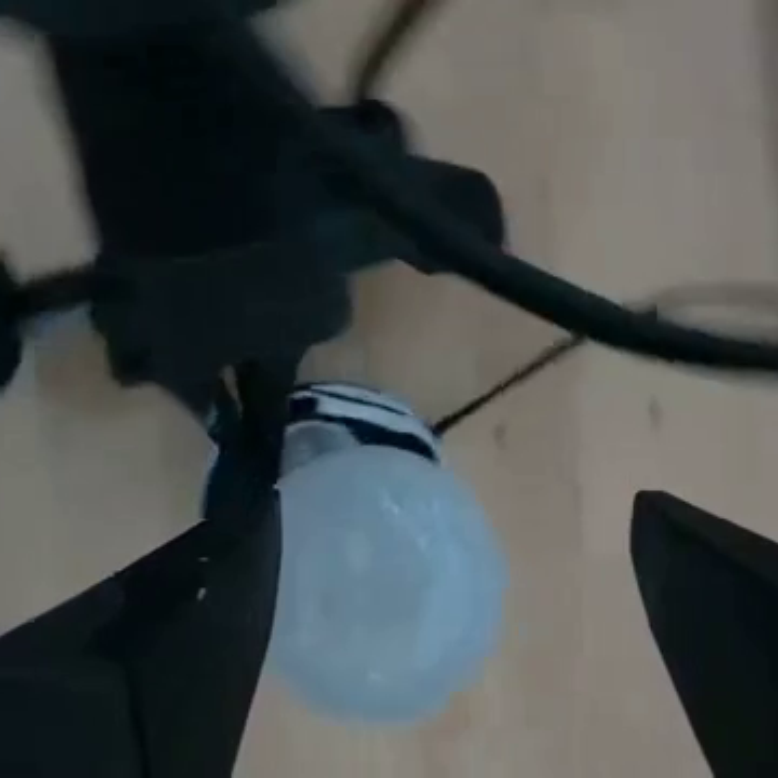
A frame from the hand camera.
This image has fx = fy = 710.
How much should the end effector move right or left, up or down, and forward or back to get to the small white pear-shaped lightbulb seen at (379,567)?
1.3cm to the left, 2.9cm down, 2.8cm forward

